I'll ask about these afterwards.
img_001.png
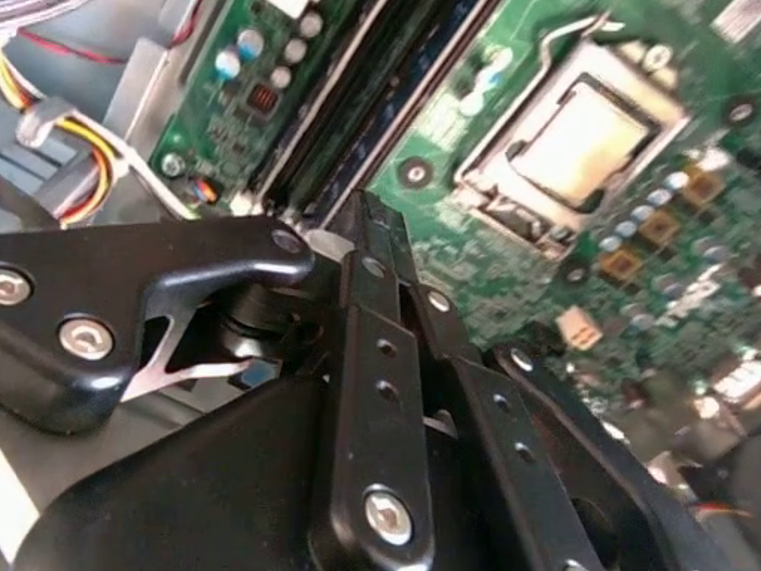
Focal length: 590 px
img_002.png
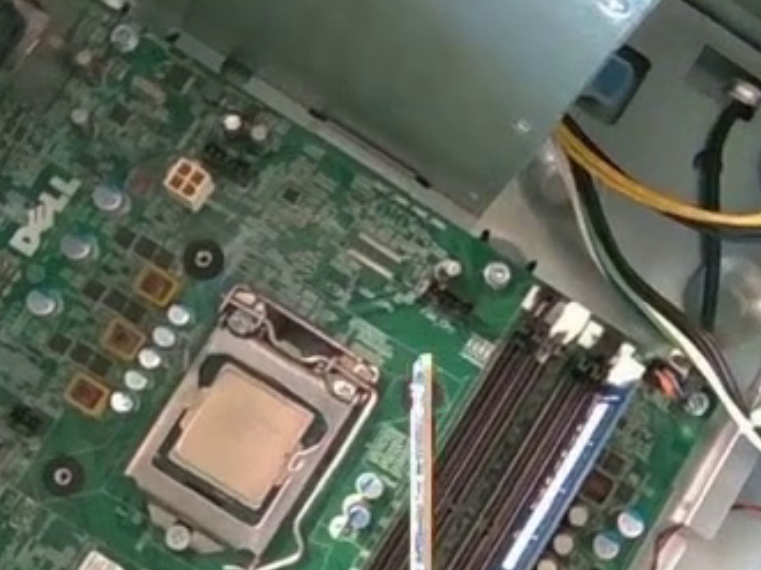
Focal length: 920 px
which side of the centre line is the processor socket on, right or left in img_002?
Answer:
left
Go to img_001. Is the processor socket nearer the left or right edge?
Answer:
right
